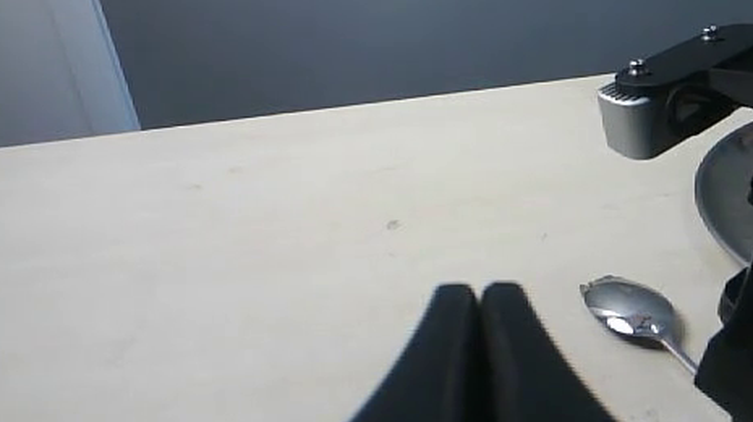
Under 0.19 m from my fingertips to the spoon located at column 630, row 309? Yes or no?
no
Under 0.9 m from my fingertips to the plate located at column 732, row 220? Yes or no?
yes
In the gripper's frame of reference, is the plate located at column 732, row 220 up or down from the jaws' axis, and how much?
down by 0.143 m
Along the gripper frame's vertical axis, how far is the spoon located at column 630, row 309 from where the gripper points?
down by 0.158 m
